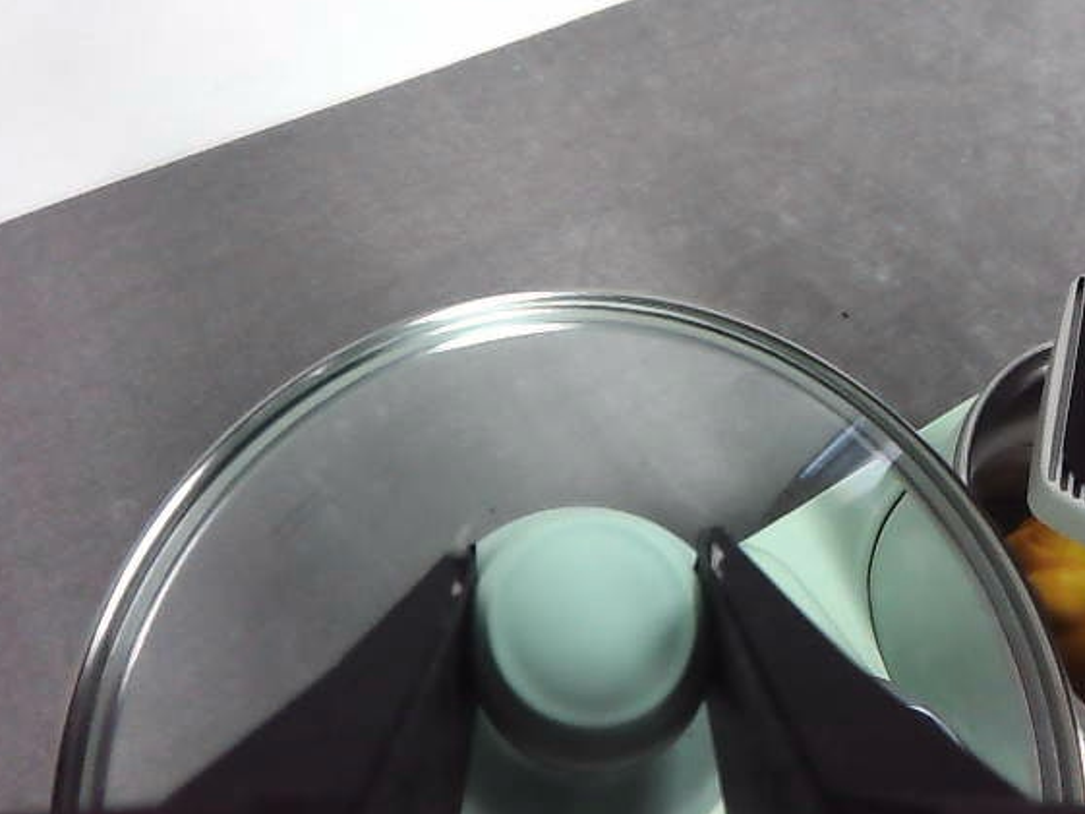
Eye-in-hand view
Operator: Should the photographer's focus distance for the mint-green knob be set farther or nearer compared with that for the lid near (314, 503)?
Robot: Nearer.
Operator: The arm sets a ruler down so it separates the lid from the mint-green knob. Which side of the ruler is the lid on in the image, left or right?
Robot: Left.
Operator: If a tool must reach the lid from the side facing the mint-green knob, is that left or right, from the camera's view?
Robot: Right.
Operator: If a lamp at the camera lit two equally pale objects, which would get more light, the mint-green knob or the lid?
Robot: The mint-green knob.
